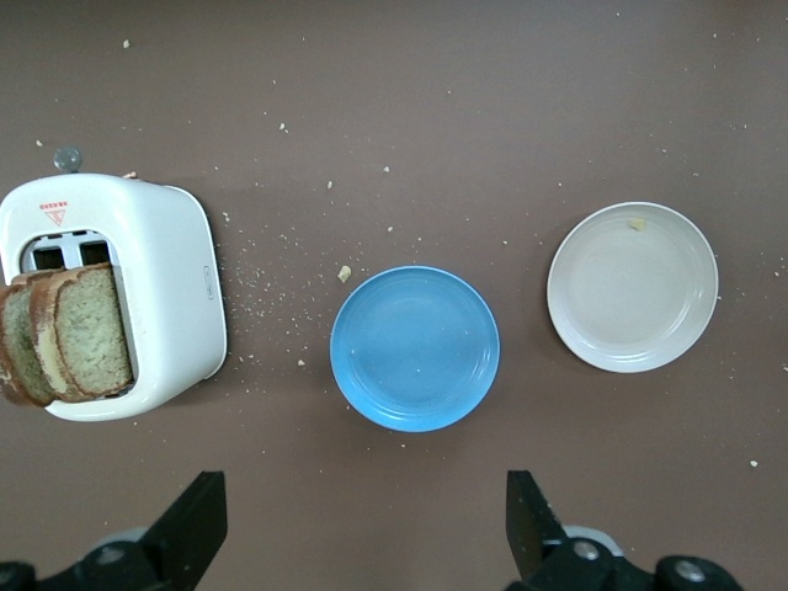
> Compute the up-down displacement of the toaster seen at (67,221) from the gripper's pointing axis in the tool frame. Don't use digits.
Four inches up
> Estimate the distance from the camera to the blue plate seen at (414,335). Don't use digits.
Twenty-two inches
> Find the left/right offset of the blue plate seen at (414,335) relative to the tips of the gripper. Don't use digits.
One inch to the right
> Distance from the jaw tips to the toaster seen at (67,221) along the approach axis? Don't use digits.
Ten inches
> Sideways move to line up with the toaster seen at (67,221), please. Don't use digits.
Eleven inches to the left
